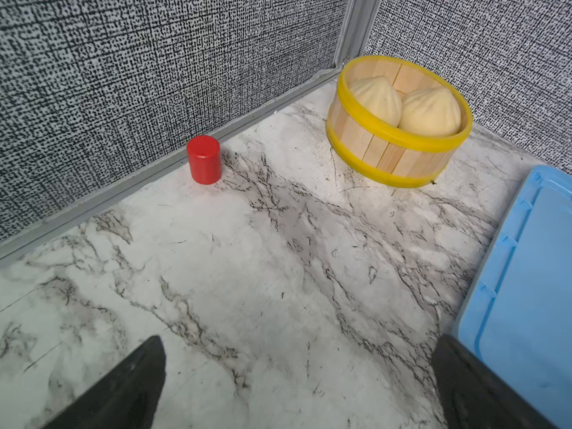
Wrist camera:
> If a detector's box slid from the blue lid onto the red cup by mistake, did it slide left or right?
left
> Does dragging the blue lid rightward take it away from the middle of the image?
yes
> Pulling a blind down over this picture from the top, which disappears first: the red cup or the blue lid?
the red cup
> If you read the photo like a line of Hebrew text, does the yellow steamer basket at (401, 159) come before or after the middle?
before
